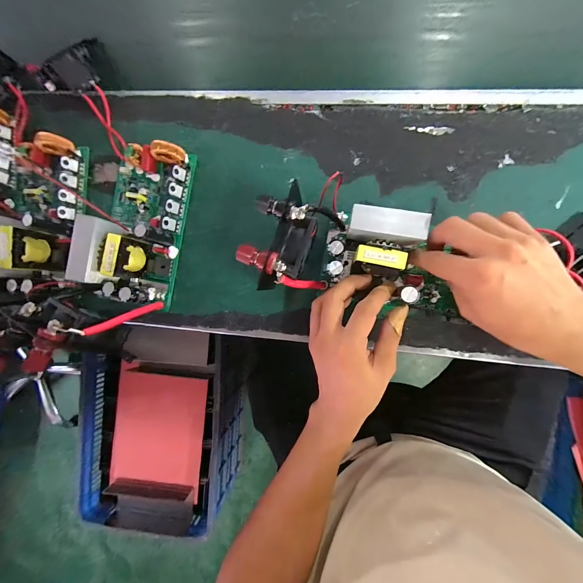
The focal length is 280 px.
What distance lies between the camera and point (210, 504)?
773 mm

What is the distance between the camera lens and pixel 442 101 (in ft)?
1.021

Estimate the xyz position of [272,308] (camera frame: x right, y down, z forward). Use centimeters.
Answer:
(-2.2, 2.0, 33.5)

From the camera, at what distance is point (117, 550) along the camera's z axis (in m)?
1.134

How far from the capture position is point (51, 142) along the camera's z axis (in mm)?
317

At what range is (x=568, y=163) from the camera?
287 millimetres

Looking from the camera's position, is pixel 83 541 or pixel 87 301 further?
pixel 83 541

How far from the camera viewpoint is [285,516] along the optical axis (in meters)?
0.290

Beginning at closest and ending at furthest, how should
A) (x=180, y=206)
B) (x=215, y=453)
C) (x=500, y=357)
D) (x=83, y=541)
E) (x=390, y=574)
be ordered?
(x=390, y=574) < (x=500, y=357) < (x=180, y=206) < (x=215, y=453) < (x=83, y=541)

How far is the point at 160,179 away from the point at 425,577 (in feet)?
1.518

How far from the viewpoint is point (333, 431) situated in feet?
0.910

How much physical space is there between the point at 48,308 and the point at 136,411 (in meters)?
0.778

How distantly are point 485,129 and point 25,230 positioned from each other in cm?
51.7

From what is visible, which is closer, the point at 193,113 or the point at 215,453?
the point at 193,113

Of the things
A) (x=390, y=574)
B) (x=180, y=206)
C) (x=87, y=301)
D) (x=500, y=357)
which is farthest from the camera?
(x=87, y=301)

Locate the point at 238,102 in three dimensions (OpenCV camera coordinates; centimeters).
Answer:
(-6.2, -22.4, 33.1)

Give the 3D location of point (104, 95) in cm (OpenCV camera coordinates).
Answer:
(-22.4, -23.4, 33.5)

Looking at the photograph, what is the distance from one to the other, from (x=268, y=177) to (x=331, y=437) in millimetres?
288

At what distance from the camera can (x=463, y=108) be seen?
30.6cm

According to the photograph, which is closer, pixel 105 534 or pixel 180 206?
pixel 180 206

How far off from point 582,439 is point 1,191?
1.177 metres

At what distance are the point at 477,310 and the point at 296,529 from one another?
0.913ft

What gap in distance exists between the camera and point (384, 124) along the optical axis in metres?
0.311
